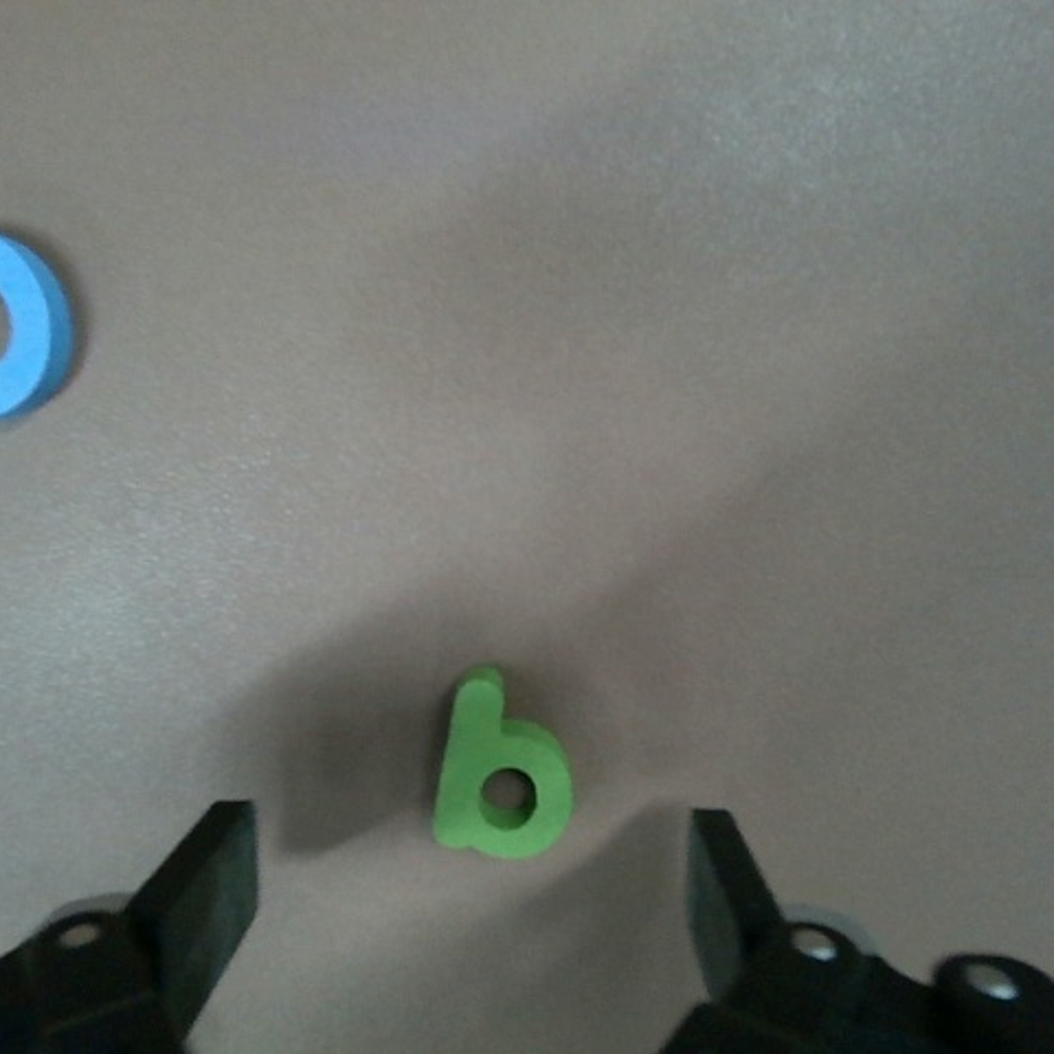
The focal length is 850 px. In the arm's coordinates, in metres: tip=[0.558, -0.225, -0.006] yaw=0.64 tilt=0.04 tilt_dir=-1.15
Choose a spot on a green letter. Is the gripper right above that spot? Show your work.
Green letter: at (486, 745)
Spot straight below the gripper: (472, 854)
Error right in the picture: about 0.005 m
Error up in the picture: about 0.026 m
Picture right, in the arm's axes = (cos(yaw), sin(yaw)) = (cos(0.64), sin(0.64)) = (0.802, 0.597)
Picture up, in the arm's axes = (-sin(yaw), cos(yaw)) = (-0.597, 0.802)
Move = error right * picture right + error up * picture up = 0.005 * (0.802, 0.597) + 0.026 * (-0.597, 0.802) = (-0.012, 0.024) m
Target = tip + move = (0.558, -0.225) + (-0.012, 0.024) = (0.546, -0.201) m
Distance to move = sqrt((-0.012)^2 + 0.024^2) = 0.027 m
Lined up (within 0.02 m)? 0.027 >= 0.02, so no
